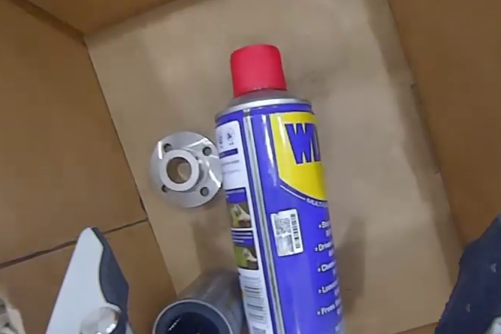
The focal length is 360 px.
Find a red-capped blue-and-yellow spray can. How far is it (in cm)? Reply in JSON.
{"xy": [281, 228], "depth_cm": 20.5}
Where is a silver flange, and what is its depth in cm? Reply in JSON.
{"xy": [184, 169], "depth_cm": 26.6}
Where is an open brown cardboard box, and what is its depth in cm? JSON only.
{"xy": [10, 114], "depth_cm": 17.5}
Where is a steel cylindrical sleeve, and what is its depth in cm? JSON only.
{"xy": [198, 333], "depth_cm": 22.5}
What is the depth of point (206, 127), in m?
0.27
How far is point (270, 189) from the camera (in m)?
0.20
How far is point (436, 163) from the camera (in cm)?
25.6
